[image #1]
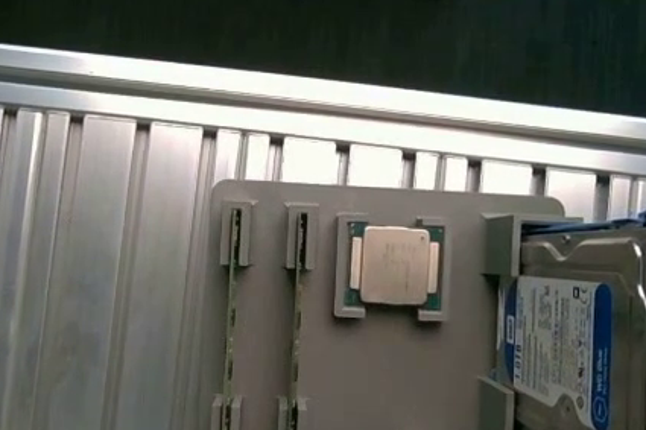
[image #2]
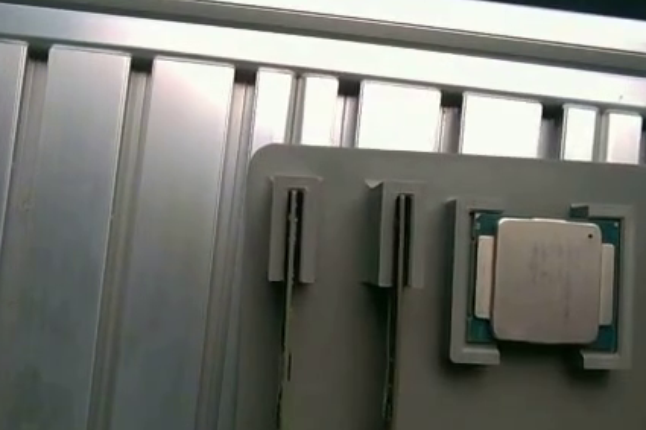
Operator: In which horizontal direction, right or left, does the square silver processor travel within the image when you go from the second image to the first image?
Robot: left
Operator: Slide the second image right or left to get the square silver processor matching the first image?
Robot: left
